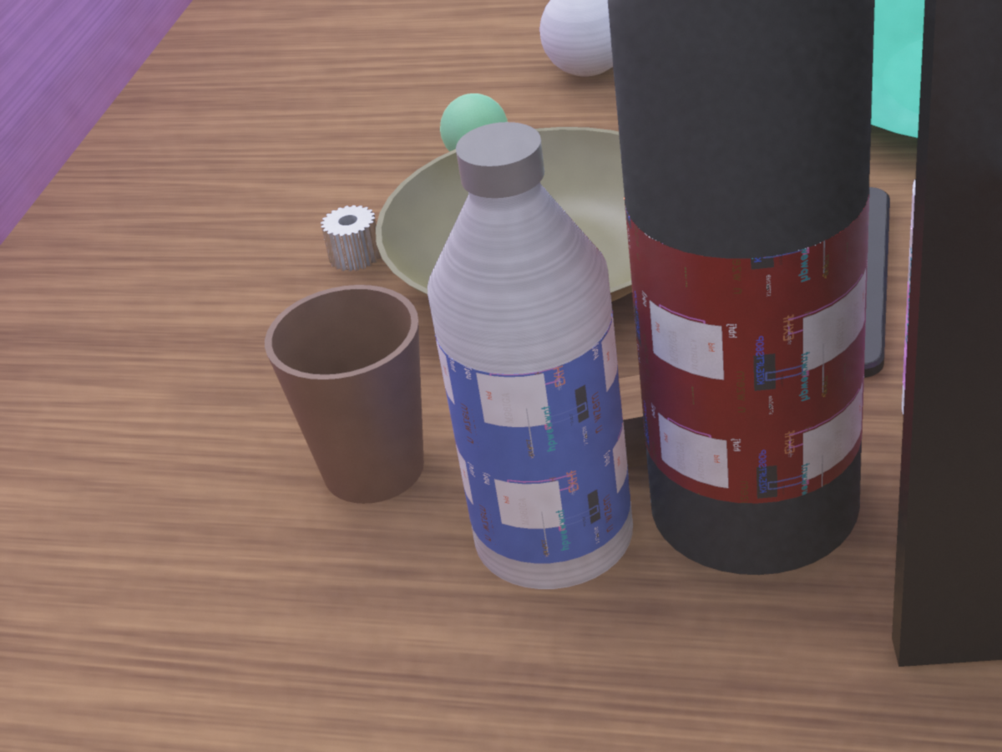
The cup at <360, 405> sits 25.1 inches from the camera.
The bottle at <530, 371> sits 21.9 inches from the camera.
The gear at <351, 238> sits 32.1 inches from the camera.
